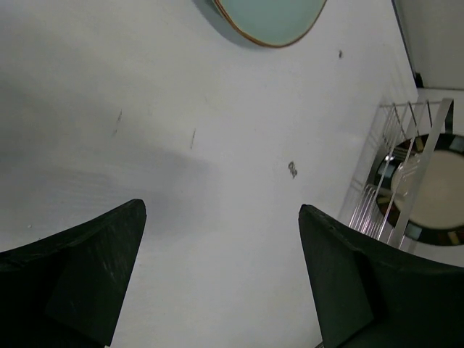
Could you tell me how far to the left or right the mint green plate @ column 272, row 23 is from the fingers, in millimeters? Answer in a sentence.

The lateral shift required before the jaws line up with the mint green plate @ column 272, row 23 is 40 millimeters right.

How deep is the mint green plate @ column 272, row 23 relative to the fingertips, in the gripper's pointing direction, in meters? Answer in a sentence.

Along the gripper's pointing direction, the mint green plate @ column 272, row 23 lies ahead of the fingertips by 0.177 meters.

